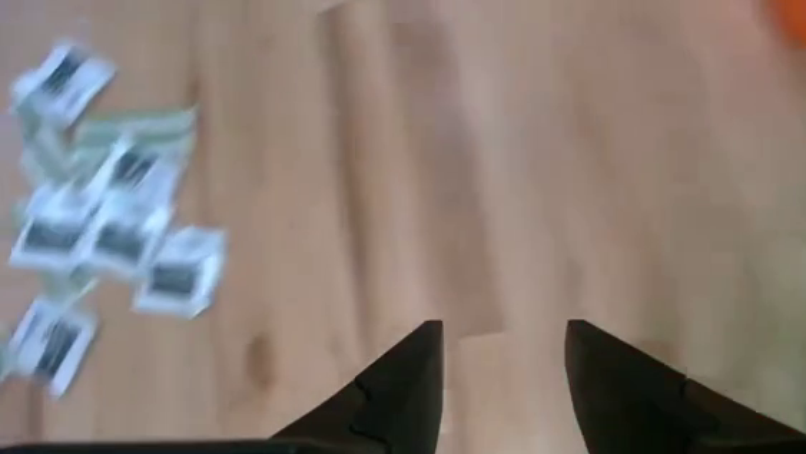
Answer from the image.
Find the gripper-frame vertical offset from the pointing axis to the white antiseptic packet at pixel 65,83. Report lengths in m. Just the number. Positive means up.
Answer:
0.056
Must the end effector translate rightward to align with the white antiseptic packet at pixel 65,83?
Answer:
Nope.
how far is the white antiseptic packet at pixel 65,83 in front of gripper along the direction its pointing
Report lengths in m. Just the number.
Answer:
0.260
